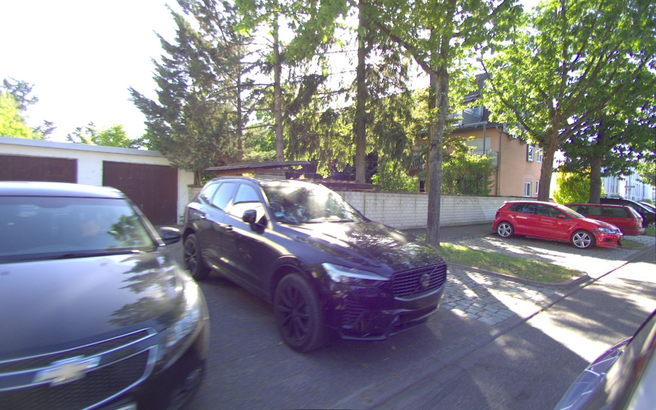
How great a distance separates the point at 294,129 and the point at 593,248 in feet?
33.7

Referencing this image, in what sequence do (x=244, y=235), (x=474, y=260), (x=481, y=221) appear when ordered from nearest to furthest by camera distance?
(x=244, y=235), (x=474, y=260), (x=481, y=221)

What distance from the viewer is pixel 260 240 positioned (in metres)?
3.83

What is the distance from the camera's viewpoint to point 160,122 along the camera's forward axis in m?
11.4

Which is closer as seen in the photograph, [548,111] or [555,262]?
[555,262]

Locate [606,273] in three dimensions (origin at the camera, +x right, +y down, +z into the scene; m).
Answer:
(6.15, 1.52, 7.38)

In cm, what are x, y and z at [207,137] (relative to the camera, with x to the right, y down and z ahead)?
(-396, -209, 1156)

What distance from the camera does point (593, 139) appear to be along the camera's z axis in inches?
902

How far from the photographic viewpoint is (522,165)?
2781 centimetres

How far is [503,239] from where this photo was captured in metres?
12.1

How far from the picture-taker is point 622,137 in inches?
728

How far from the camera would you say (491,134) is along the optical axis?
26.0 m

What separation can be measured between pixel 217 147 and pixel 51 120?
207 ft

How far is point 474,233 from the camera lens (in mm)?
12771

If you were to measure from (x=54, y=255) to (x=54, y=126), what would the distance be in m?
72.4

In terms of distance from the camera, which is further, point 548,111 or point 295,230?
point 548,111

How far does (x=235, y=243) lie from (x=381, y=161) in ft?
29.5

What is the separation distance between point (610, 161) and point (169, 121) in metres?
23.7

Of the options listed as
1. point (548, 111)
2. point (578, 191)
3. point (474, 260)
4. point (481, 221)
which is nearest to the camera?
point (474, 260)

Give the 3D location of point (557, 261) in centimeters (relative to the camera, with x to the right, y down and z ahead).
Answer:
(581, 144, 844)

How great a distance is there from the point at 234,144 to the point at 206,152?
2190mm

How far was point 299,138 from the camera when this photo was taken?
13583mm

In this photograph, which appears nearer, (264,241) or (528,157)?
(264,241)
